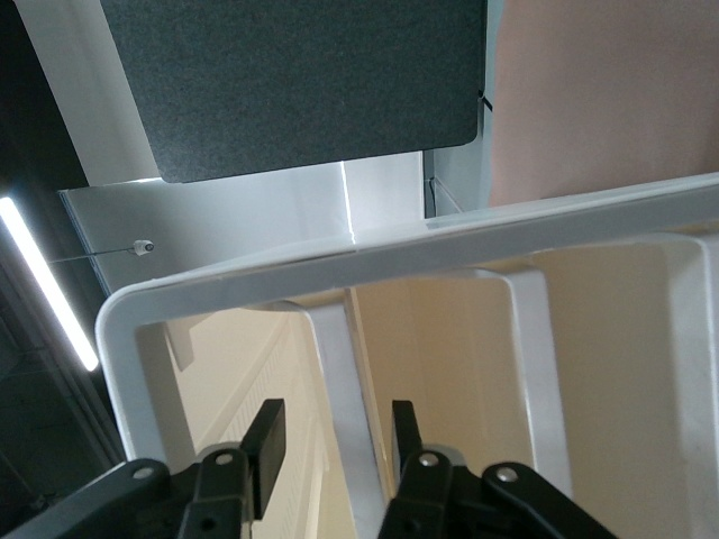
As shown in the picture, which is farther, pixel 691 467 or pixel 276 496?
pixel 276 496

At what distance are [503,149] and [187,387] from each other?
0.490 metres

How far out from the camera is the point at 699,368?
0.160 m

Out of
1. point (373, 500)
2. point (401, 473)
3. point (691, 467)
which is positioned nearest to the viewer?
point (401, 473)

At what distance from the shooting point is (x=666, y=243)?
161 millimetres

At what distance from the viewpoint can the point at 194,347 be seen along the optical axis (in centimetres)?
17.6

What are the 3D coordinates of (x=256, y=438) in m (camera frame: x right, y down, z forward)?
(-0.032, 0.050, 0.131)

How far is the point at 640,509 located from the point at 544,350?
0.125 meters

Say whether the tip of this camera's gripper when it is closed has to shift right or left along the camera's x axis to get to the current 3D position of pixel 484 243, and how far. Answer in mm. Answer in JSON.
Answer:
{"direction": "right", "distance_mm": 48}

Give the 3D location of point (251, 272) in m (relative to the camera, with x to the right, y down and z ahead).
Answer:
(-0.034, -0.001, 0.132)

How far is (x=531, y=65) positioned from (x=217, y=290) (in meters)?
0.436

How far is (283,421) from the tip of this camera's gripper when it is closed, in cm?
2.1

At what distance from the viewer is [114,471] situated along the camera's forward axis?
4.34 inches

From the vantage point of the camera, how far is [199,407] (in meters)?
0.171

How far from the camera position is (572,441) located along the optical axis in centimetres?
20.8

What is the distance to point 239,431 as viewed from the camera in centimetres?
22.4

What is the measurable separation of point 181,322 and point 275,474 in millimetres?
64

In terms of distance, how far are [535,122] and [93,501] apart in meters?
0.478

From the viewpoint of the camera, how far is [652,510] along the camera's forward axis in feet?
0.652

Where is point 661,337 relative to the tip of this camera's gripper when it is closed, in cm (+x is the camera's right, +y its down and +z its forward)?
(13.2, -3.6, 1.2)

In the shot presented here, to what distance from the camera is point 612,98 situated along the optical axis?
1.072 ft

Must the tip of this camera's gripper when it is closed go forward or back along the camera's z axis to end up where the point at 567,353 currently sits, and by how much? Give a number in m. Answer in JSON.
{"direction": "forward", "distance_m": 0.034}

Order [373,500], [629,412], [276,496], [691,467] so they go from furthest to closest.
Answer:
[276,496] → [629,412] → [691,467] → [373,500]

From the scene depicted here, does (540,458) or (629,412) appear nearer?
(540,458)

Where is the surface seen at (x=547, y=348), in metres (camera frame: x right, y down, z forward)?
(0.062, 0.025, 0.147)

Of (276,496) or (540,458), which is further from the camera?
(276,496)

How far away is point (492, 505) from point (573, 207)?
91mm
